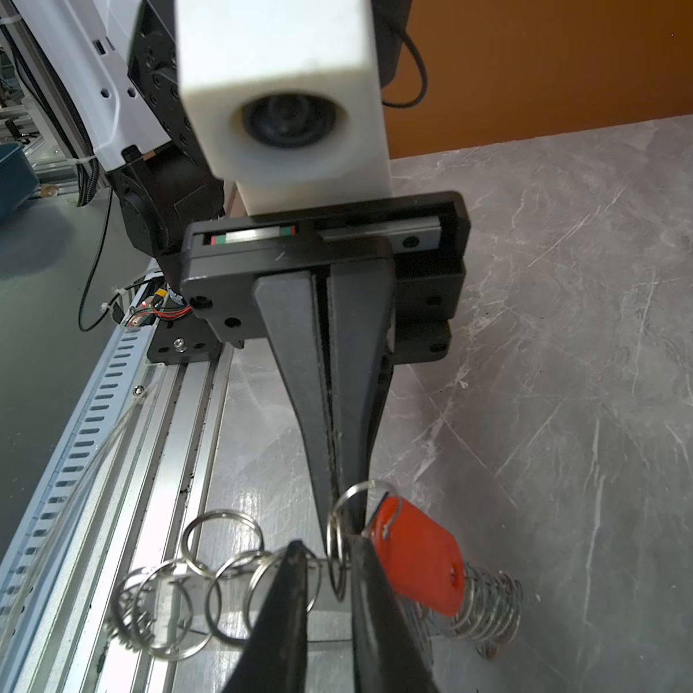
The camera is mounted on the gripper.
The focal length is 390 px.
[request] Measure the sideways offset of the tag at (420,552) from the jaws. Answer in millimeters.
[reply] 27 to the right
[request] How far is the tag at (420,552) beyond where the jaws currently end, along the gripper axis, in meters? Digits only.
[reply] 0.009
